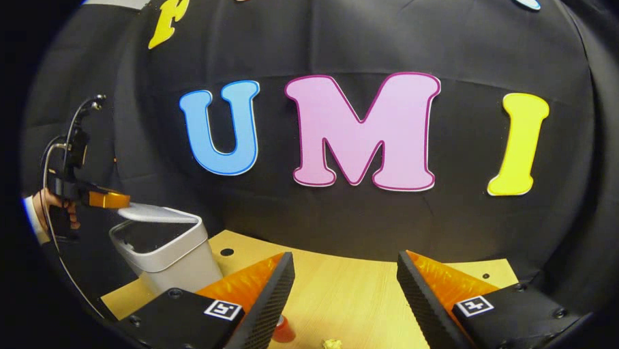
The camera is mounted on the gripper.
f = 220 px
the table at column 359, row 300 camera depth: 487 mm.
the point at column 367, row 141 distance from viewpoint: 484 mm.
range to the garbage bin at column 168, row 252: 336 mm.
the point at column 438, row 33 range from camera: 349 mm.
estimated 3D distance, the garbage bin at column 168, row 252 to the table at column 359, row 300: 479 mm.
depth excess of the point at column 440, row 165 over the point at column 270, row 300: 355 mm.
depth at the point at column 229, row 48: 533 mm.
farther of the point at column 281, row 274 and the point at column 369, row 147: The point at column 369, row 147.
